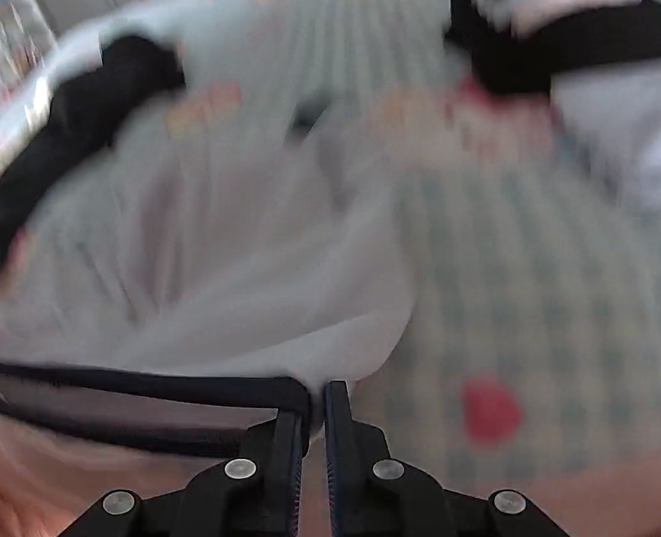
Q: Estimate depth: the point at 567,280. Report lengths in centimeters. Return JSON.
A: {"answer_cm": 20.9}
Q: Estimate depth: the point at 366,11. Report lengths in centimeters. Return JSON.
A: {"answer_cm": 60.2}
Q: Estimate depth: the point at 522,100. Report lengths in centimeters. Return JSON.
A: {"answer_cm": 34.7}
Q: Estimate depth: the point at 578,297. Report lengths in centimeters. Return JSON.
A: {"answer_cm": 20.1}
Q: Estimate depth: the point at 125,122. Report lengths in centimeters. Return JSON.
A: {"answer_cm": 49.1}
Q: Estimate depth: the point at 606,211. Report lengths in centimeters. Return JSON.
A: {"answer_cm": 23.7}
